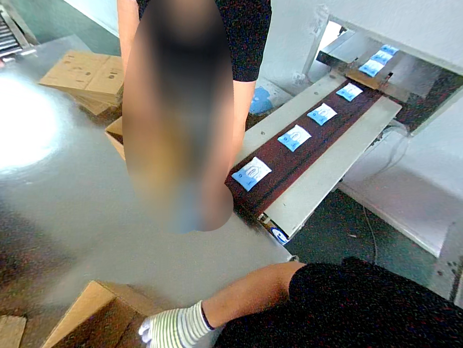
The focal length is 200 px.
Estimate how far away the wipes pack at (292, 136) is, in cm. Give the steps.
Endpoints: (284, 145), (304, 128)
Actual span ≈ 12.0 cm
Apparent span = √((304 − 284)² + (145 − 128)²) = 26 px
Distance = focal length × actual span ÷ apparent span = 200 × 12.0 ÷ 26 = 92.3 cm
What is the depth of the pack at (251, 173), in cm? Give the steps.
Endpoints: (239, 183), (263, 162)
Actual span ≈ 12.7 cm
Apparent span = √((263 − 239)² + (183 − 162)²) = 32 px
Distance = focal length × actual span ÷ apparent span = 200 × 12.7 ÷ 32 = 79.4 cm
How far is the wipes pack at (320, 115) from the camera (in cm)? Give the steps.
Endpoints: (306, 115), (337, 113)
Actual span ≈ 16.3 cm
Apparent span = √((337 − 306)² + (115 − 113)²) = 31 px
Distance = focal length × actual span ÷ apparent span = 200 × 16.3 ÷ 31 = 105.2 cm
